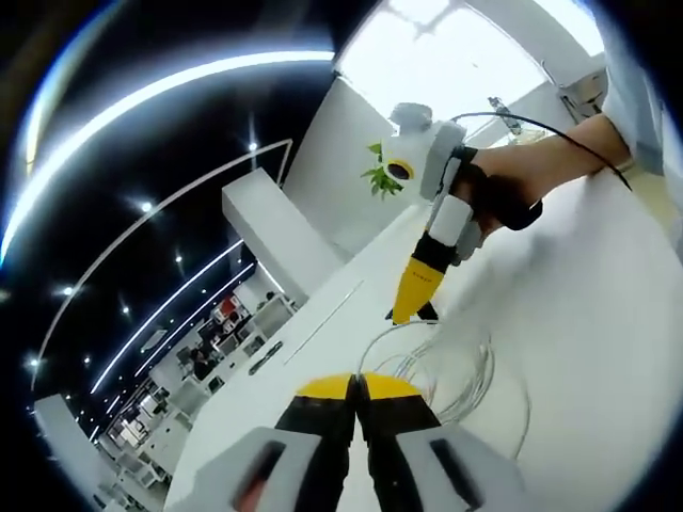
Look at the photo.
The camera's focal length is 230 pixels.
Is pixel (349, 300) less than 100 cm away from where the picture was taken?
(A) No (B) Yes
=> B
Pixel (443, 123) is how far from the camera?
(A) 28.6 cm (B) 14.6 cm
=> B
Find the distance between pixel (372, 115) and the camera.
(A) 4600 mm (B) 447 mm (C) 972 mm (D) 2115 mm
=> D
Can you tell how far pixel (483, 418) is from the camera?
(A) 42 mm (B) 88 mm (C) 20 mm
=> B
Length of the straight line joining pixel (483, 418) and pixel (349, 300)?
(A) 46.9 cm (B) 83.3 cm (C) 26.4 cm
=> A
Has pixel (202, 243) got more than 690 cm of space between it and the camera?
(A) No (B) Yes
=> A
